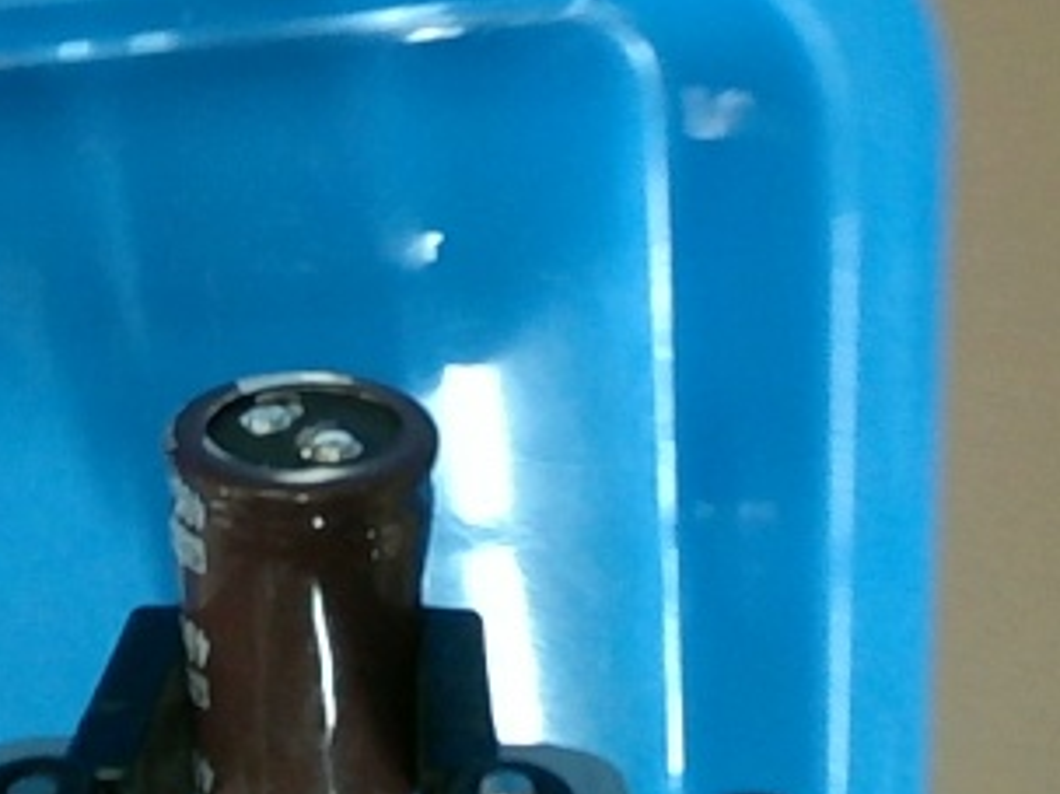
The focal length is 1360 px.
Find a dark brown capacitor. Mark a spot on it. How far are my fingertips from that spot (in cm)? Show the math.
Where the fingertips would meet: at (300, 744), depth ≈ 16.4 cm
Dark brown capacitor: at (299, 659), depth ≈ 14.2 cm
Forward = object depth - fingertip depth = 14.2 - 16.4 = -2.2 cm
Right of the fingertips ≈ 0.1 cm
Down from the fingertips ≈ -1.7 cm
Straight-line distance = √(forward² + right² + down²) = √((-2.2)² + 0.1² + (-1.7)²) = 2.8 cm
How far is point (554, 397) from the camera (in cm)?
18.7
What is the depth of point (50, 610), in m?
0.19
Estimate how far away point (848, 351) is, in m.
0.15
